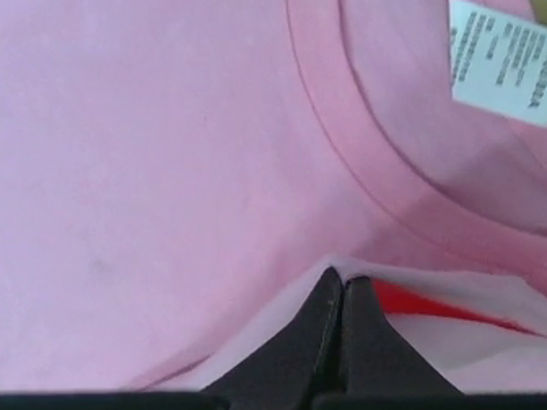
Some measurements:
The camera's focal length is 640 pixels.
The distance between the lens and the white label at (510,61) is 7.8 inches.
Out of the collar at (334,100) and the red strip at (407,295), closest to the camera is the red strip.
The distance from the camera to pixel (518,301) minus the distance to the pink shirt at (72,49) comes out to -2.8 inches.
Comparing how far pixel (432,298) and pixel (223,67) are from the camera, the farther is pixel (223,67).
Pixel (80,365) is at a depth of 12.9 inches.
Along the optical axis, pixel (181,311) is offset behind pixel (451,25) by 3.4 inches.
